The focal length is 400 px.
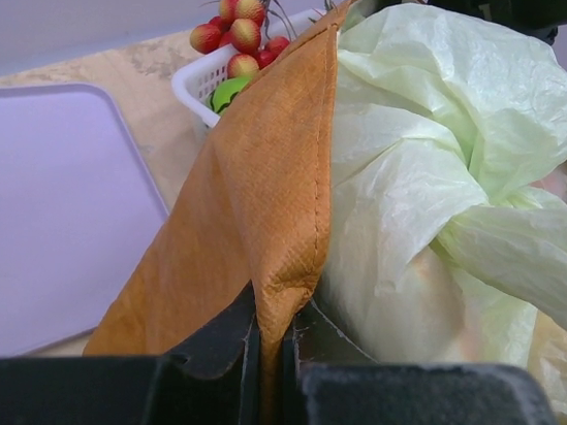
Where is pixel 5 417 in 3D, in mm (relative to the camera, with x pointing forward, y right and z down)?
(31, -21, 16)

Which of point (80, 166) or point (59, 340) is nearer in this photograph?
point (59, 340)

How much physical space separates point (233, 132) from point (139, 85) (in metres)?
0.456

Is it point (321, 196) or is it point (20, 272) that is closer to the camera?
point (321, 196)

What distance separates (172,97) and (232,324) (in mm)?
505

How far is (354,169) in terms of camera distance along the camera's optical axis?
0.150 meters

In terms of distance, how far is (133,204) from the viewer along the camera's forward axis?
0.422m

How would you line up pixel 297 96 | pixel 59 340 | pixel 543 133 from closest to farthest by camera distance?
pixel 297 96, pixel 543 133, pixel 59 340

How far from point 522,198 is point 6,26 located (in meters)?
0.545

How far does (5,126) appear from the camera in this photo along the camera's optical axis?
44.0 cm

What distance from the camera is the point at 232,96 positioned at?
0.402 m

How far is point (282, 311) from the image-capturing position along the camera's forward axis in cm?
9.9

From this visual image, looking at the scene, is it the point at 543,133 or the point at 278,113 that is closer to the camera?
the point at 278,113

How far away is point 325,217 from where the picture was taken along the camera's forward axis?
0.107 metres

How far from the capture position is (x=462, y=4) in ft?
0.679

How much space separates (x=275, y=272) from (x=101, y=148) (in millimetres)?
420

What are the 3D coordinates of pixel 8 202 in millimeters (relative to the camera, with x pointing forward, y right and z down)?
(383, -255, -9)

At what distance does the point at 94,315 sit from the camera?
0.344m

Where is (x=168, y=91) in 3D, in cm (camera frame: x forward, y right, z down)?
(55.3, -15.5, -16.4)

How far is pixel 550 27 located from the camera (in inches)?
7.66

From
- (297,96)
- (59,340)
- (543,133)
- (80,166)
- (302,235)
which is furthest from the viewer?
(80,166)

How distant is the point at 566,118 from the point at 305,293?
5.28 inches

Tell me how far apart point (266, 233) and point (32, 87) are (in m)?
0.491
